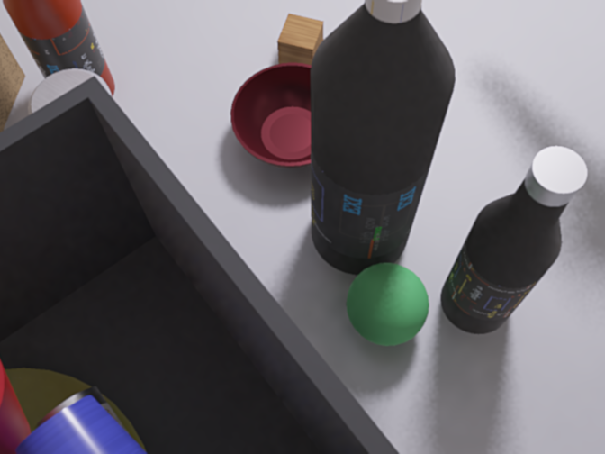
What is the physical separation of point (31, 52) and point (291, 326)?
1.289ft

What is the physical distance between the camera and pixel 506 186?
0.667 m

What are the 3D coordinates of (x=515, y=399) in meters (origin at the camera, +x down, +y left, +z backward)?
(0.139, -0.172, -0.587)

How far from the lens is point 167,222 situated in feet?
1.644

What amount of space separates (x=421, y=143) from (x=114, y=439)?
0.261 m

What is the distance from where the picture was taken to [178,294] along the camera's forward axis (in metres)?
0.624

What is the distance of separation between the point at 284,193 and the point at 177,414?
21.9 centimetres

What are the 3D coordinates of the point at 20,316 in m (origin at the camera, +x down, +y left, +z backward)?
(0.075, 0.237, -0.598)

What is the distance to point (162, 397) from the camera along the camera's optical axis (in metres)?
0.587

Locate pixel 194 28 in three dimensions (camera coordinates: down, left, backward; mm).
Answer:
(-207, 112, -748)

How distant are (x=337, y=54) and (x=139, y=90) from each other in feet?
1.174

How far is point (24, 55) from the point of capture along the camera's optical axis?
0.737 meters

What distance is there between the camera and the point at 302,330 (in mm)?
613

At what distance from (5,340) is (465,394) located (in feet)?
1.273

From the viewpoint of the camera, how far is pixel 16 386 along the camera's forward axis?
1.880ft

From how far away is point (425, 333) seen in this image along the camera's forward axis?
610 mm

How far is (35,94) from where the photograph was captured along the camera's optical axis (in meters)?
0.569

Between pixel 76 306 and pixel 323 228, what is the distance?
227mm
